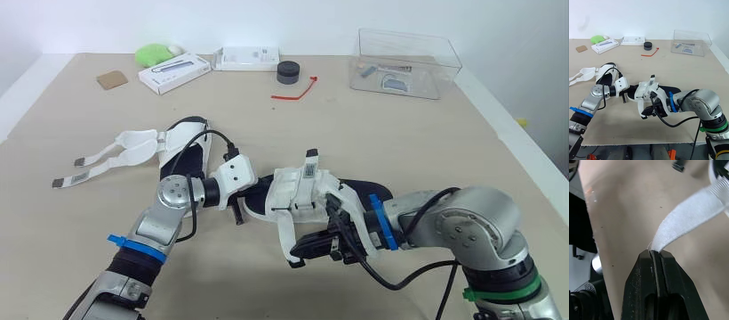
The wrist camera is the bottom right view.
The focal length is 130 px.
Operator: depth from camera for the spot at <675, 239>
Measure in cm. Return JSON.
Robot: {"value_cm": 8.1}
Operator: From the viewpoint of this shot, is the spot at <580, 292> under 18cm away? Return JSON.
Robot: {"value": false}
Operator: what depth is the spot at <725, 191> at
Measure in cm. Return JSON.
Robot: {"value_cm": 8.3}
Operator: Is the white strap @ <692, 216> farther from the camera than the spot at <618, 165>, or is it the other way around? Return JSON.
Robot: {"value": "spot at <618, 165>"}
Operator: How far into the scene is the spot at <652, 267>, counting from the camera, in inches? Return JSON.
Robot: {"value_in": 2.7}
